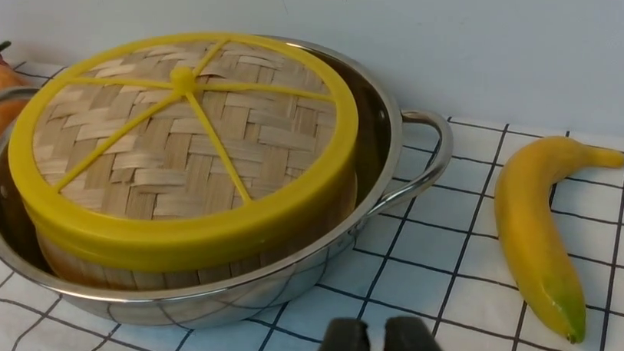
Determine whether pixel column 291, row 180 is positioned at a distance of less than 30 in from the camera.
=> yes
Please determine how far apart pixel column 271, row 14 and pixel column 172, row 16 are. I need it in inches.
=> approximately 3.8 in
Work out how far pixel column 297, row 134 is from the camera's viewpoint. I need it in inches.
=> approximately 17.4 in
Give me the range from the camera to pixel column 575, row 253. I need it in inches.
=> approximately 18.0 in
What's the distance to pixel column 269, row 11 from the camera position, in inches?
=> approximately 23.4 in
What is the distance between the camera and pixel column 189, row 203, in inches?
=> approximately 15.8 in
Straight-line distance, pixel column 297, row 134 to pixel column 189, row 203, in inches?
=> approximately 3.3 in
